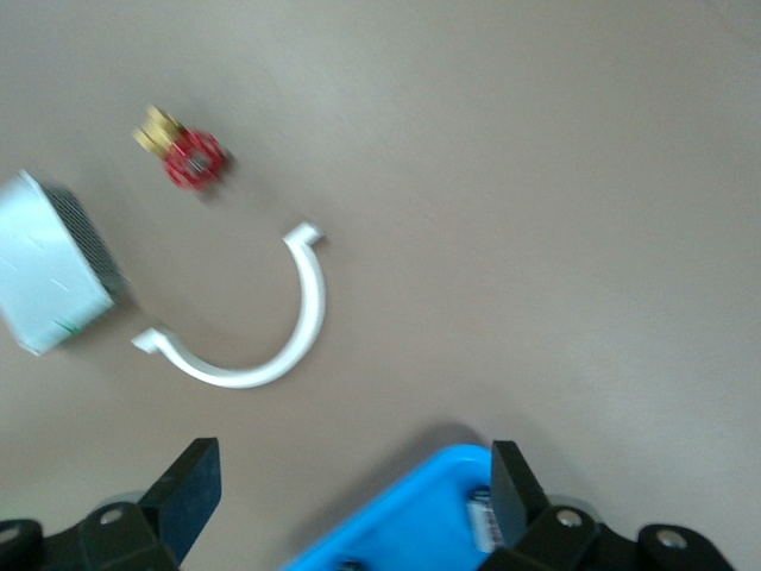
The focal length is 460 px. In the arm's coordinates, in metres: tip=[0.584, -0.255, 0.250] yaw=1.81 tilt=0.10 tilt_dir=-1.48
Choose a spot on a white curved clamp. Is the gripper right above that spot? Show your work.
White curved clamp: at (155, 339)
Going straight down, the gripper lands at: (402, 339)
Gap right in the picture: about -0.222 m
Gap up in the picture: about 0.003 m
Picture right, in the arm's axes = (cos(yaw), sin(yaw)) = (cos(1.81), sin(1.81)) = (-0.237, 0.972)
Picture up, in the arm's axes = (-sin(yaw), cos(yaw)) = (-0.972, -0.237)
Move = gap right * picture right + gap up * picture up = -0.222 * (-0.237, 0.972) + 0.003 * (-0.972, -0.237) = (0.050, -0.216) m
New position = tip + move = (0.584, -0.255) + (0.050, -0.216) = (0.634, -0.471) m
Distance to move = sqrt(0.050^2 + (-0.216)^2) = 0.222 m
Lined up (within 0.02 m)? 0.222 >= 0.02, so no
